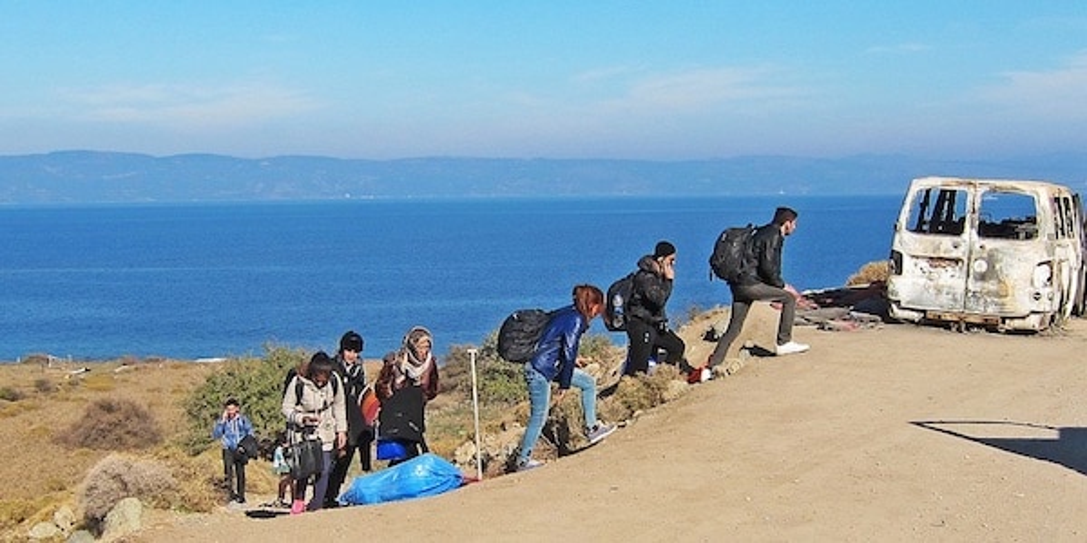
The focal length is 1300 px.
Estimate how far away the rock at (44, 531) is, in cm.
1451.6
